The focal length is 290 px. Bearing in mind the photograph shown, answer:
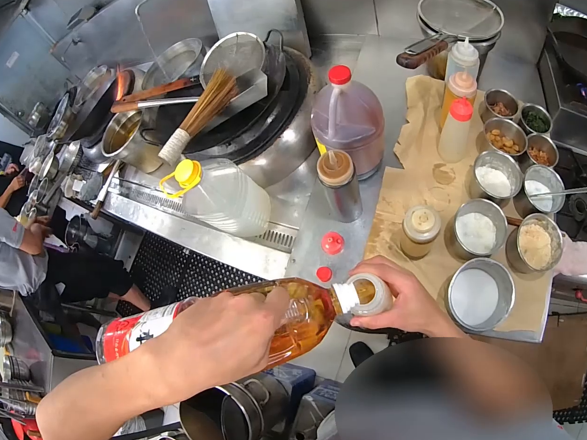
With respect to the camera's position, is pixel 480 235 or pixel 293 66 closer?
pixel 480 235

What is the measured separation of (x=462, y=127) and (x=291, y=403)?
3.666 feet

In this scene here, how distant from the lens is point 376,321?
0.343 m

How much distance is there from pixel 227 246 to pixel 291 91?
46.6 centimetres

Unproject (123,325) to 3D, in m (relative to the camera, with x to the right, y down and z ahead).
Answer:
(-0.202, 0.126, 0.286)

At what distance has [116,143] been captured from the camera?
0.977 metres

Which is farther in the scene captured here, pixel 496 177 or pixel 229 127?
pixel 229 127

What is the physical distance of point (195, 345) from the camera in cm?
18.8

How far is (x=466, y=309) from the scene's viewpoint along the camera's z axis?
0.496 metres

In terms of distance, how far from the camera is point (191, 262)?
176.9 centimetres

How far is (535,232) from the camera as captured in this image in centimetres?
48.7

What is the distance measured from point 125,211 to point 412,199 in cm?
98.0

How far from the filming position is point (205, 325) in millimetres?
201

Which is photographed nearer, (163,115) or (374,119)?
(374,119)

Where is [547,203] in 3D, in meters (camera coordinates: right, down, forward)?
(0.612, -0.035, 0.503)

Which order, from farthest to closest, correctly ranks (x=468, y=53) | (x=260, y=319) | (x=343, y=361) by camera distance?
1. (x=343, y=361)
2. (x=468, y=53)
3. (x=260, y=319)

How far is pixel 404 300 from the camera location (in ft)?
1.129

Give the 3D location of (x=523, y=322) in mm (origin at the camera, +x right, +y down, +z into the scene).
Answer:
(496, 234, 460)

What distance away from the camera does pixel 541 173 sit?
49.0cm

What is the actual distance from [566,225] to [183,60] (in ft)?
5.121

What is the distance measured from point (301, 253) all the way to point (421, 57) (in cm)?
48.9

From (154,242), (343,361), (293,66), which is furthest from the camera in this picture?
(154,242)

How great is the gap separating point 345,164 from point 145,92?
760 mm
